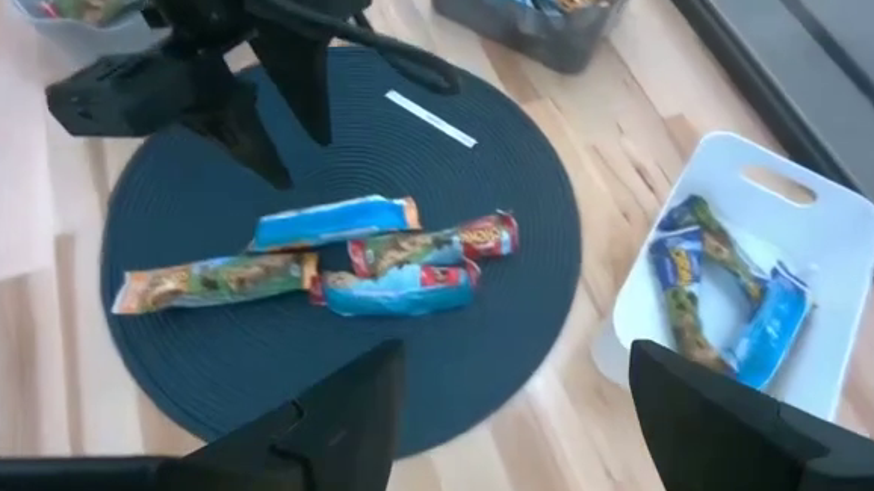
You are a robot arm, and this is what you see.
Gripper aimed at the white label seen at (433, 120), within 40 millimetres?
no
